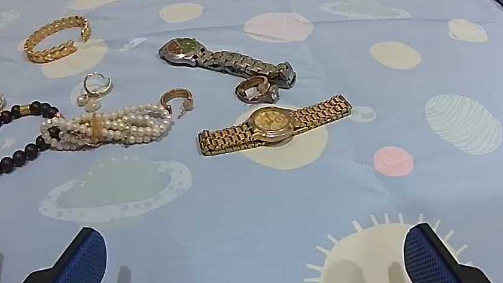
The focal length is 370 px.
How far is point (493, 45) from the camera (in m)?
0.248
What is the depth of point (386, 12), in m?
0.279
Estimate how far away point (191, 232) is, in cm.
14.5
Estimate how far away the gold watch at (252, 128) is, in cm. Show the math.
Physical span ≈ 8.1 cm
Edges: (198, 138), (351, 110)
Span in pixels = √((351 − 198)² + (138 − 110)²) = 156 px
Distance from the camera = focal length × physical span ÷ span in pixels = 370 × 8.1 ÷ 156 = 19.2 cm
